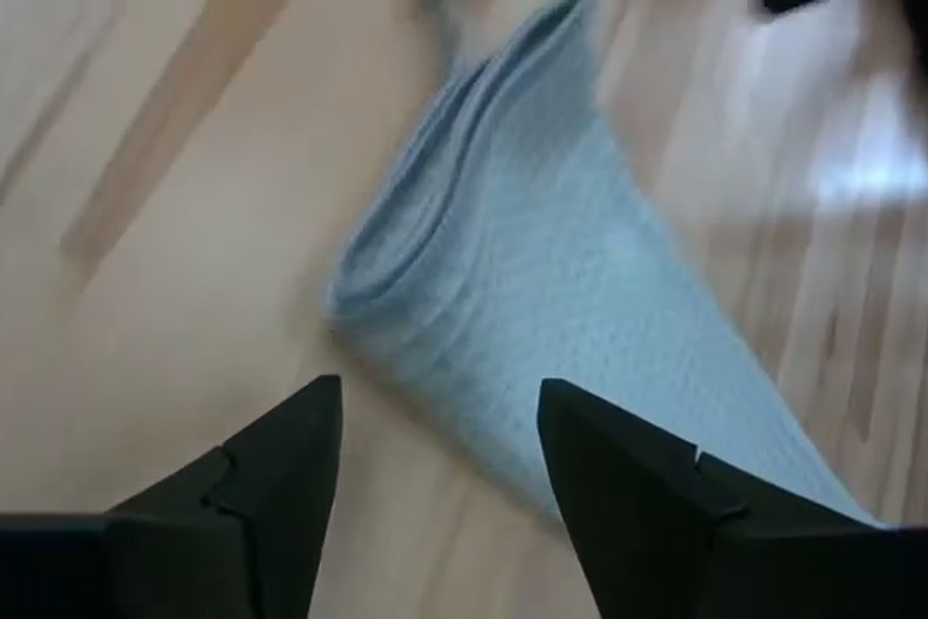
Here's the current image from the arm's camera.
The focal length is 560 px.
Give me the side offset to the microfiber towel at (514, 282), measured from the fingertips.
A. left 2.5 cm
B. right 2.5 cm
B.

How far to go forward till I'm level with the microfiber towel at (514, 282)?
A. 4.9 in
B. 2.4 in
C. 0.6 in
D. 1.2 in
B.

